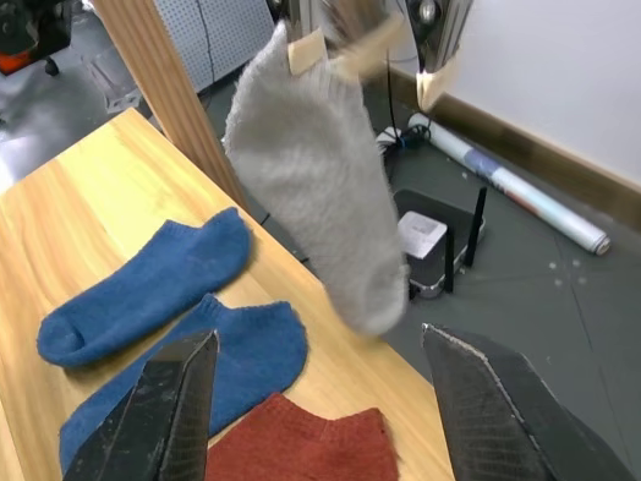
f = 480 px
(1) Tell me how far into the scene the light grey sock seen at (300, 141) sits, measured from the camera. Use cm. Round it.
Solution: 21 cm
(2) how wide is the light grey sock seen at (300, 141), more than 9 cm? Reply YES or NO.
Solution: NO
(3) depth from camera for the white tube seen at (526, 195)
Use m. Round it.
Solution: 1.01 m
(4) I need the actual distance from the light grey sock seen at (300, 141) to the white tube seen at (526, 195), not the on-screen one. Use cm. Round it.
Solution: 96 cm
